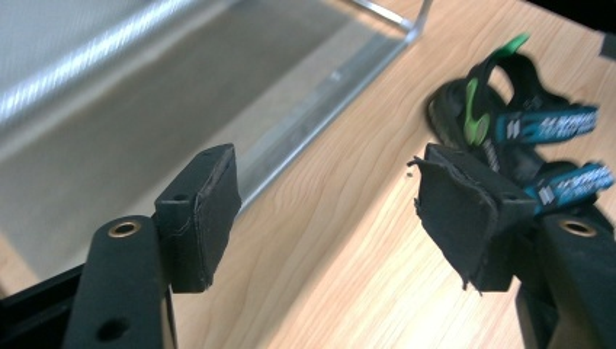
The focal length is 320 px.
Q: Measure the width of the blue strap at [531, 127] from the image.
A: ~2.2 centimeters
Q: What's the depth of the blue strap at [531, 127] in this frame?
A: ~22.5 centimeters
